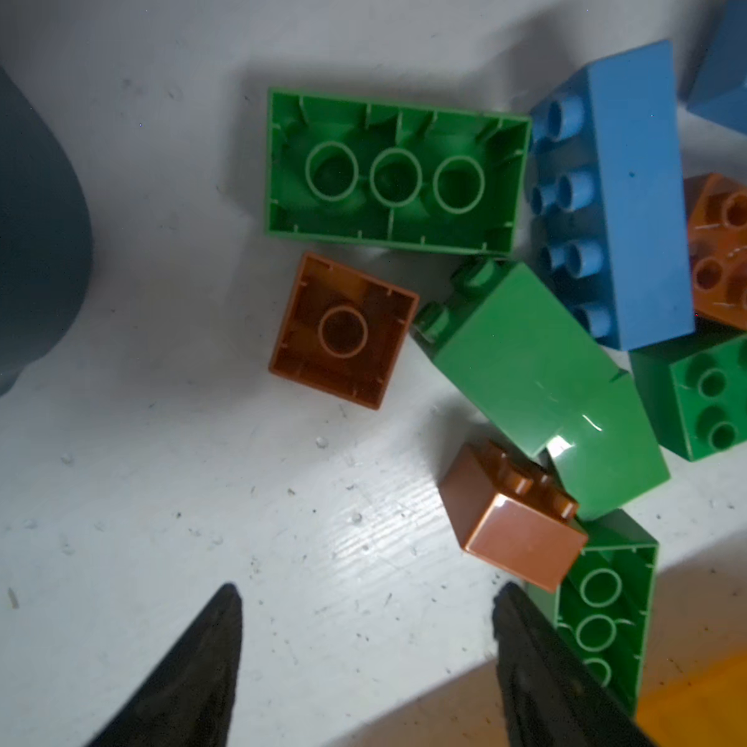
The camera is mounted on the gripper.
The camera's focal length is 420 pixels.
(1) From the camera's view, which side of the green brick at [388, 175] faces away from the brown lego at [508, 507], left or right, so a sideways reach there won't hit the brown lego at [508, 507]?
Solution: left
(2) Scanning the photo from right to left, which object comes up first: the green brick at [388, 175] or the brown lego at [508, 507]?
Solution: the brown lego
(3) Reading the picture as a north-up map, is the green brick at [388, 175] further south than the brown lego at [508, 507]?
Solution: no
